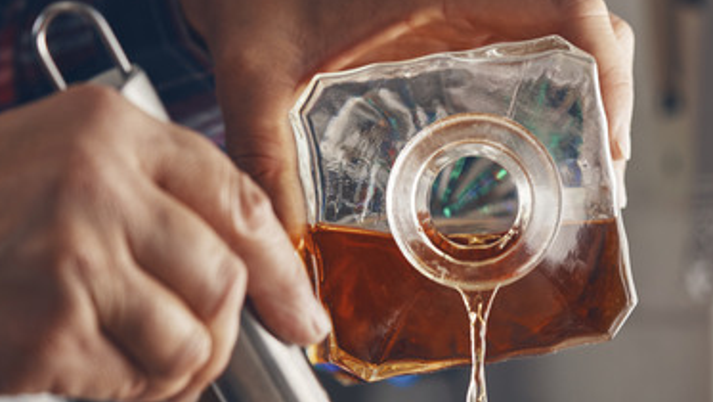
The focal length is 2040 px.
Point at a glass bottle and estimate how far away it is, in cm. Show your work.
Pixel: (461, 205)
Opposite edges: (312, 274), (606, 140)
Span in the image = √((606 - 312)² + (274 - 140)²) = 323 px
Actual span ≈ 9.7 cm
Distance = focal length × actual span / span in the image = 2040 × 9.7 / 323 = 61.3 cm
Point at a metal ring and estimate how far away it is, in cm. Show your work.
Pixel: (92, 20)
Opposite edges: (33, 27), (125, 50)
Span in the image = √((125 - 33)² + (50 - 27)²) = 95 px
Actual span ≈ 2.7 cm
Distance = focal length × actual span / span in the image = 2040 × 2.7 / 95 = 58.0 cm
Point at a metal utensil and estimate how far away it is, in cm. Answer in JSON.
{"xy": [255, 358], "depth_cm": 52.8}
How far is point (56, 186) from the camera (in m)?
0.499
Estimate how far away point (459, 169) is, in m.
0.613
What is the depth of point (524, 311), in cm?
62.3
